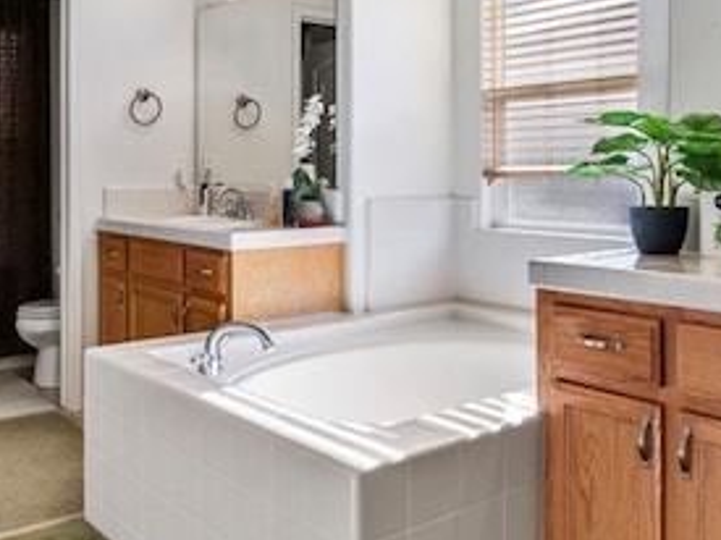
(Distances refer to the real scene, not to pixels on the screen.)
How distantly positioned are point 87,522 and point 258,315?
2.98 ft

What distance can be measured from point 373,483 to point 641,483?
0.57 meters

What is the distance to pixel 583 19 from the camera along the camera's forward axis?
2.94 metres

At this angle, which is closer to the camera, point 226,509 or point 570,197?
point 226,509

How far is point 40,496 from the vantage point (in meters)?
2.74

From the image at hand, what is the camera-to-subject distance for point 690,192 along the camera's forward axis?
7.02ft

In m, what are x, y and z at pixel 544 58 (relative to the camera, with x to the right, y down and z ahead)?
(0.69, -0.81, 3.09)

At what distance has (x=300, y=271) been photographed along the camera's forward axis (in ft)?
10.2

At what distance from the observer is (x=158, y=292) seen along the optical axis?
129 inches

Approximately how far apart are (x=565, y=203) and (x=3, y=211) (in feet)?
10.1

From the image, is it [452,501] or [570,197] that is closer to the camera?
[452,501]

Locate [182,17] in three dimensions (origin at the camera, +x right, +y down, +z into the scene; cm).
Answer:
(-88, -125, 381)

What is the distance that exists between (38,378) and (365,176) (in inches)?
85.0

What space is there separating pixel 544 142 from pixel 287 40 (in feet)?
3.79

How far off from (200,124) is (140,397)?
2.00 metres

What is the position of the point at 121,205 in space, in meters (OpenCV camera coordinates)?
(-1.13, -0.31, 3.69)

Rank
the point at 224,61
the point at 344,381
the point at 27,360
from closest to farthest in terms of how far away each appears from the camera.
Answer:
the point at 344,381, the point at 224,61, the point at 27,360

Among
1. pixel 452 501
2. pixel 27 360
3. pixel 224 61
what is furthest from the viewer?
pixel 27 360

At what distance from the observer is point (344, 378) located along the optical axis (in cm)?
280

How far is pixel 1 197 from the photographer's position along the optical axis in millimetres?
4372

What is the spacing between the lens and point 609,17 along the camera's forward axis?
287 cm

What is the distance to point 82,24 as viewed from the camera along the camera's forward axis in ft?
11.4
